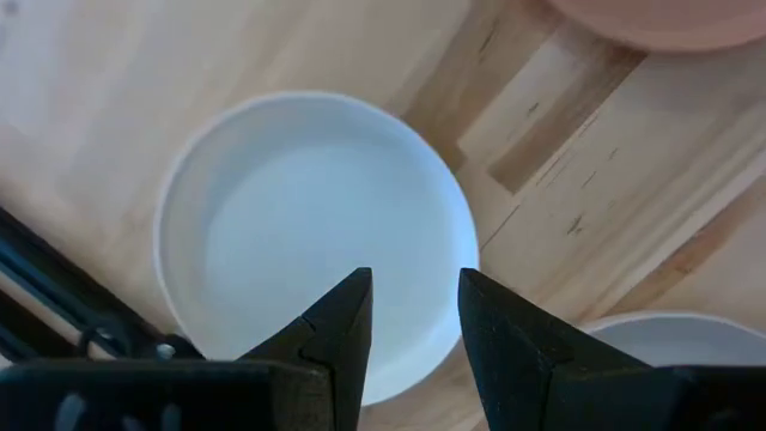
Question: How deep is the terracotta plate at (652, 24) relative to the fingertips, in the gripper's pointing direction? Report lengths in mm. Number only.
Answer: 122

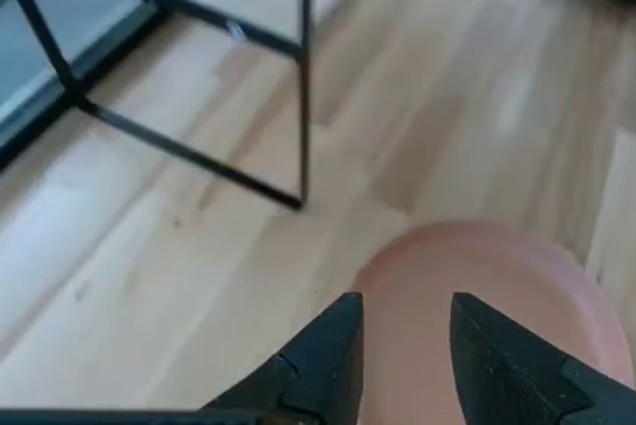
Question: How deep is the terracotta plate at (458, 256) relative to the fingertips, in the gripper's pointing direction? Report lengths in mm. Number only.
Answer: 232

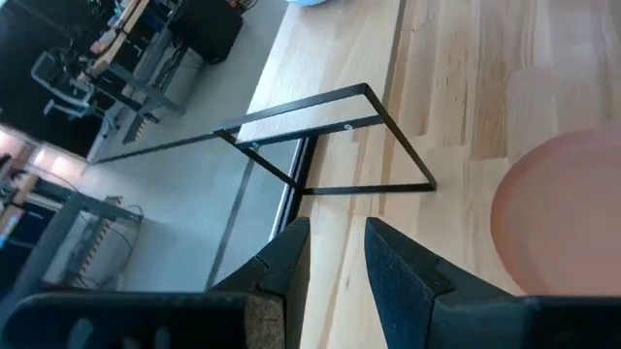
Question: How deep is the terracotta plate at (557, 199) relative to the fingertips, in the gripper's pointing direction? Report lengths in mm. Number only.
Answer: 170

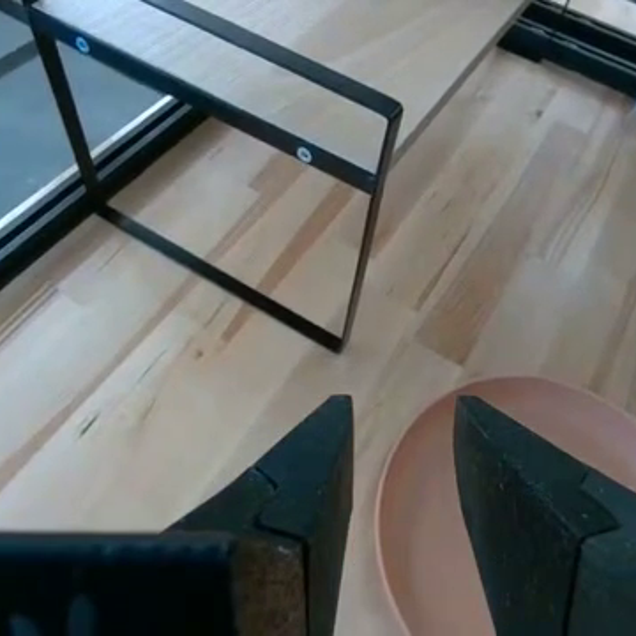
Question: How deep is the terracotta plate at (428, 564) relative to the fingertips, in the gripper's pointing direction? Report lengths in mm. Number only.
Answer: 145

